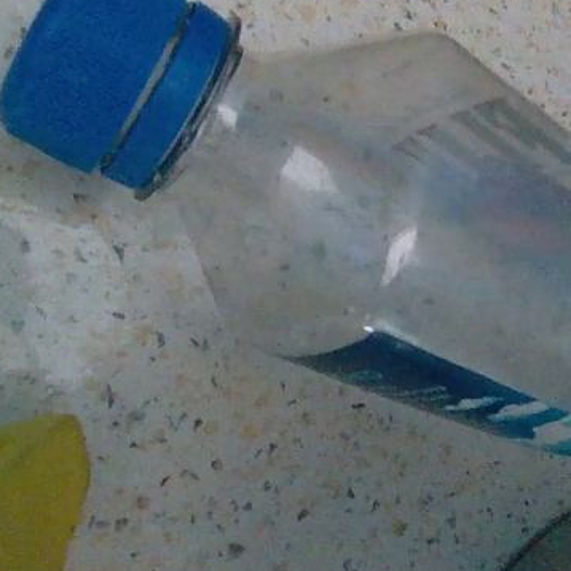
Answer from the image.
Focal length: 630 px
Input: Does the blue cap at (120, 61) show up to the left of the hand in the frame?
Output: yep
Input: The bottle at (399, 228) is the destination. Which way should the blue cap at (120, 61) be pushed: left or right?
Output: right
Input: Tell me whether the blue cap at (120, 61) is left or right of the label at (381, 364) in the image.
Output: left
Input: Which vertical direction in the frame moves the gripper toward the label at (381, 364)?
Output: up
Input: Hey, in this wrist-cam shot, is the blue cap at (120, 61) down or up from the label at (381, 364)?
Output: up
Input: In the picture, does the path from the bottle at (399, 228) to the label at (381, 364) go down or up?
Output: down
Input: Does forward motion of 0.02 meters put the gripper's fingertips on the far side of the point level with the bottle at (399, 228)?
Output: yep
